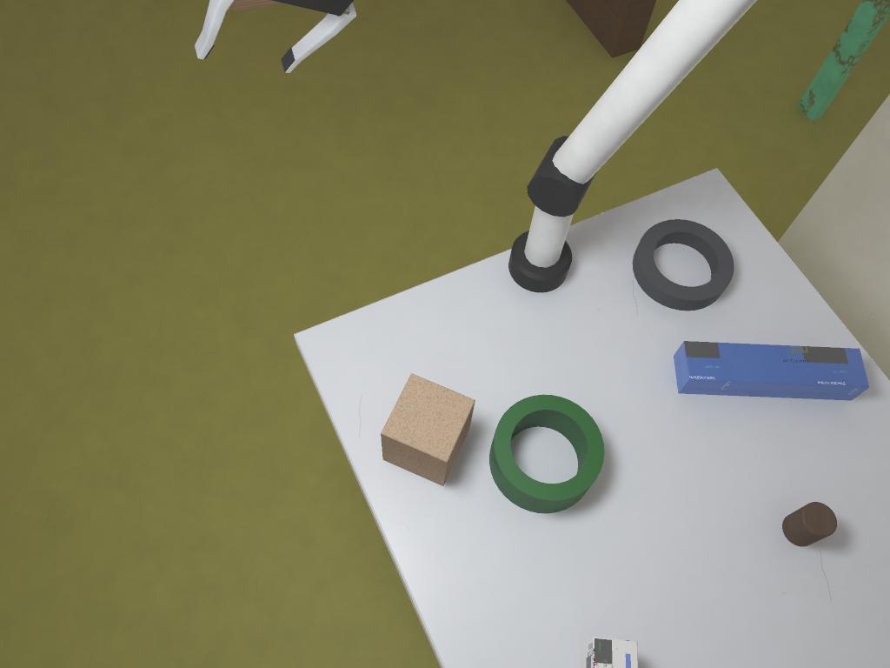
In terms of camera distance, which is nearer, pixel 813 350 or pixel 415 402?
pixel 415 402

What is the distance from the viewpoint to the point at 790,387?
81.1cm

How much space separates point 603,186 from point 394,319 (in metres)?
1.341

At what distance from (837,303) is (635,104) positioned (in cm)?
87.9

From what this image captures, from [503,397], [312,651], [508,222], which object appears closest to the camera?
[503,397]

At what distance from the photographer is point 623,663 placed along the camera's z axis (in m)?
0.653

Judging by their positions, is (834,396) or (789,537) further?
(834,396)

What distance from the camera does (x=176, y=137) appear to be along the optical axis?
2.062 meters

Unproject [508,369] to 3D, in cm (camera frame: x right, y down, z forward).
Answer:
(7.0, 3.9, 83.7)

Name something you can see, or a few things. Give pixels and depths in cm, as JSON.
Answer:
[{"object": "box", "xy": [769, 370], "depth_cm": 80.8}]

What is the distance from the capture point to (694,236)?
906 millimetres

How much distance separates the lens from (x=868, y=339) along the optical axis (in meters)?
1.276

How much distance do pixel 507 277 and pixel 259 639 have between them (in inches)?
39.07

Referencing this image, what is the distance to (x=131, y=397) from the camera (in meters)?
1.711

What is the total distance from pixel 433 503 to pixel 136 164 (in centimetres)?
160.6

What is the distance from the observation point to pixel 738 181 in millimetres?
2081

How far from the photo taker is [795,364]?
2.667 ft

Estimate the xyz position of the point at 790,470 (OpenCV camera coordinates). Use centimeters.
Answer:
(36.1, 14.3, 79.8)
